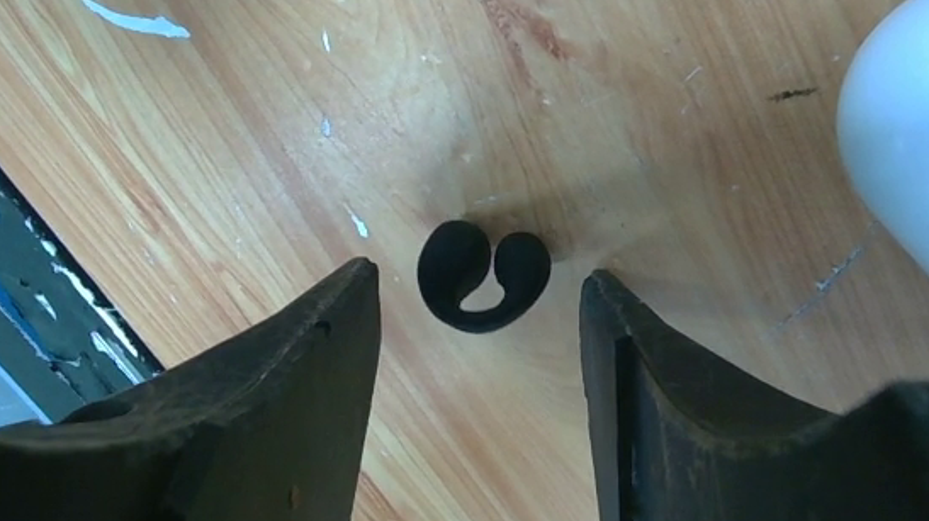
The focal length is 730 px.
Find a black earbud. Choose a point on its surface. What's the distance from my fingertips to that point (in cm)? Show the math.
Where the fingertips would meet: pixel (477, 278), depth: about 14.9 cm
Black earbud: pixel (452, 270), depth: about 15.1 cm
Ahead = object depth - fingertip depth = 15.1 - 14.9 = 0.2 cm
Right of the fingertips: about -0.5 cm
Down from the fingertips: about -0.1 cm
Total distance = sqrt(ahead^2 + right^2 + down^2) = sqrt(0.2^2 + (-0.5)^2 + (-0.1)^2) = 0.5 cm
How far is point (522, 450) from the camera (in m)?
0.194
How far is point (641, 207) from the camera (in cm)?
13.6
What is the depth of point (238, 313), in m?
0.221
